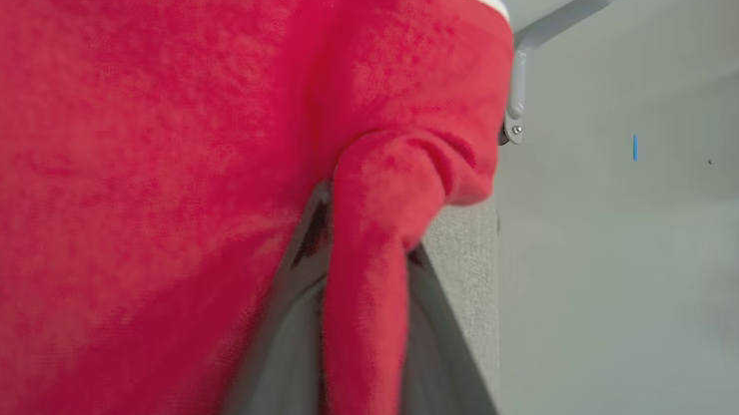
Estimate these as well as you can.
What's the camera depth reading for pixel (x=563, y=257) in meters?
=> around 1.08m
What's the camera depth reading for pixel (x=560, y=68) in meters?
=> around 1.24m
What's the camera depth reading for pixel (x=659, y=334) in meters?
=> around 1.27m
